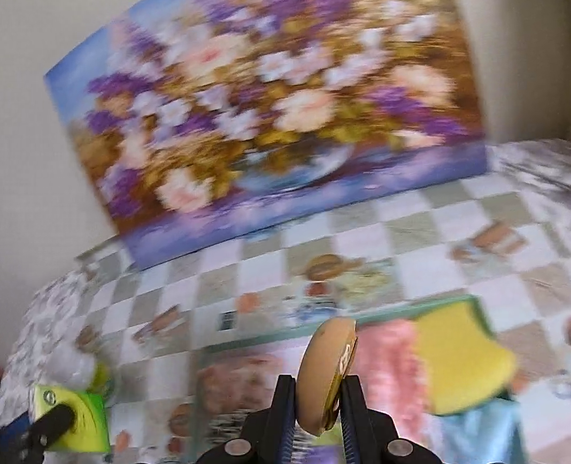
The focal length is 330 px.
So how far away from us is pixel 201,366 in this picture?
A. 353 mm B. 170 mm
Answer: A. 353 mm
How far does pixel 549,178 lie from the point of view of this shot?
A. 625 mm B. 367 mm
Answer: B. 367 mm
Distance of pixel 413,43 from camera < 800 mm?
A. Yes B. No
Answer: A. Yes
what is distance of pixel 96,430 to the camera
A. 103 mm B. 179 mm
Answer: B. 179 mm
Which is farther from the spot the photo was taken from, pixel 256,141 or pixel 103,412?
A. pixel 103,412 B. pixel 256,141
Answer: B. pixel 256,141
Estimate depth: pixel 60,458.
A. 317 mm B. 545 mm
Answer: A. 317 mm
Straight-line distance, pixel 103,412 to pixel 413,43?
A. 510 mm B. 334 mm
Answer: A. 510 mm
